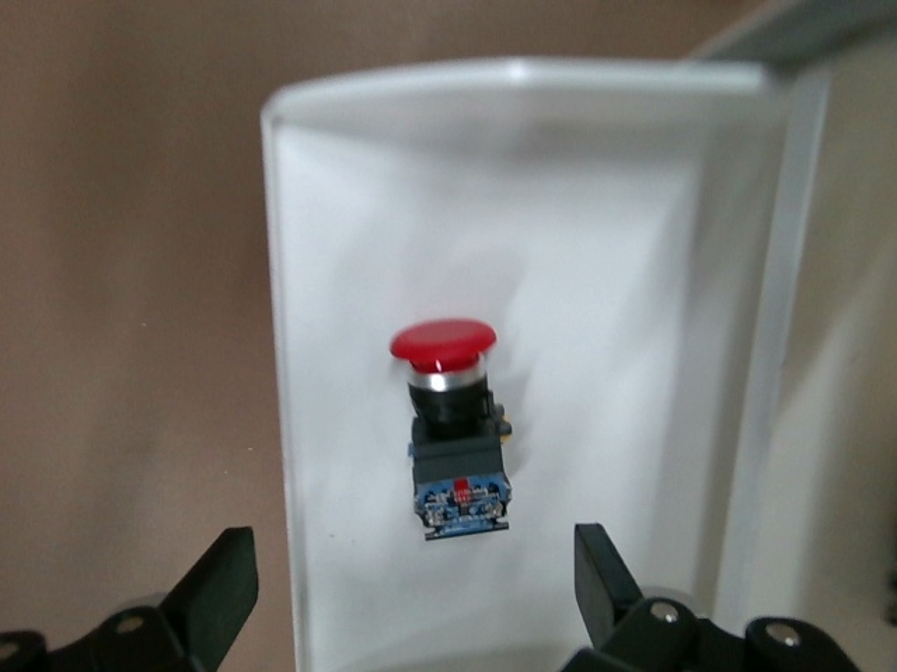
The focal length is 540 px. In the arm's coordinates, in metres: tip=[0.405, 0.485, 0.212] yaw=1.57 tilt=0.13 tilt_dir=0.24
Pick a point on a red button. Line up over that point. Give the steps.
Red button: pixel (449, 420)
Where the gripper would land: (420, 411)
Gap right in the picture ≈ 0.014 m
Gap up in the picture ≈ -0.003 m
Picture right, in the arm's axes = (cos(yaw), sin(yaw)) = (cos(1.57), sin(1.57)) = (0.001, 1.000)
Picture up, in the arm's axes = (-sin(yaw), cos(yaw)) = (-1.000, 0.001)
Move = gap right × picture right + gap up × picture up = 0.014 × (0.001, 1.000) + (-0.003) × (-1.000, 0.001) = (0.003, 0.014) m
Goal = tip + move = (0.405, 0.485) + (0.003, 0.014) = (0.408, 0.499) m
Length of the move = √(0.003² + 0.014²) = 0.014 m
Lined up to begin with (within 0.02 m)? 0.014 < 0.02, so yes
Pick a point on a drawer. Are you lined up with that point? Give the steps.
Drawer: pixel (337, 280)
Where the gripper would land: (420, 411)
Gap right in the picture ≈ -0.040 m
Gap up in the picture ≈ 0.061 m
Picture right, in the arm's axes = (cos(yaw), sin(yaw)) = (cos(1.57), sin(1.57)) = (0.001, 1.000)
Picture up, in the arm's axes = (-sin(yaw), cos(yaw)) = (-1.000, 0.001)
Move = gap right × picture right + gap up × picture up = -0.040 × (0.001, 1.000) + 0.061 × (-1.000, 0.001) = (-0.061, -0.040) m
Goal = tip + move = (0.405, 0.485) + (-0.061, -0.040) = (0.344, 0.445) m
Length of the move = √((-0.061)² + (-0.040)²) = 0.073 m
Lined up (within 0.02 m)? 0.073 ≥ 0.02, so no
